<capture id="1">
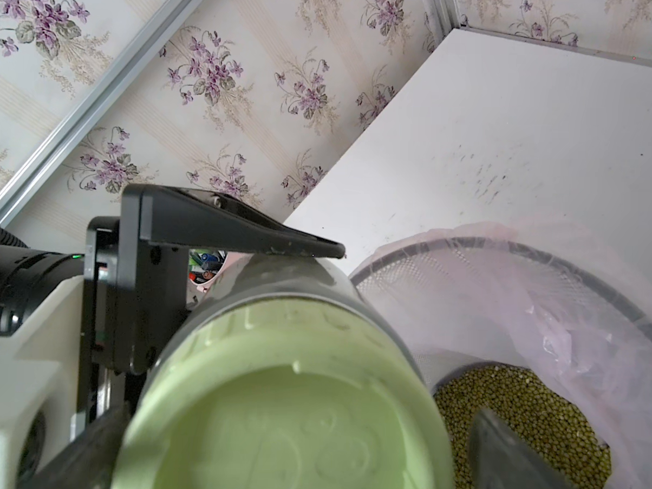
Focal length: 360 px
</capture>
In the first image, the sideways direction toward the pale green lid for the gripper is left.
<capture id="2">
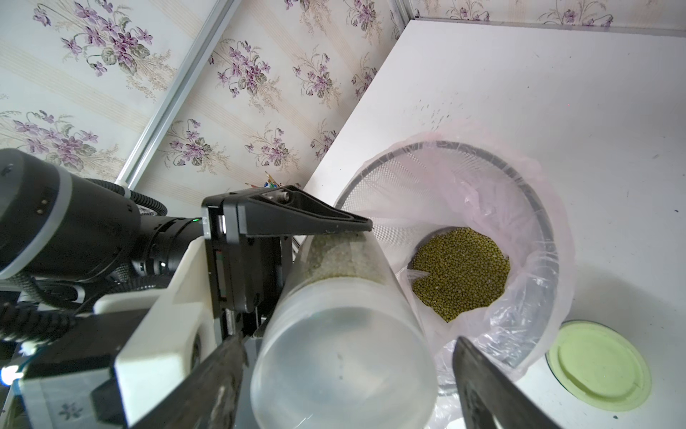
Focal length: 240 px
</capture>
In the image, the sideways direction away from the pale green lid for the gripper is left.
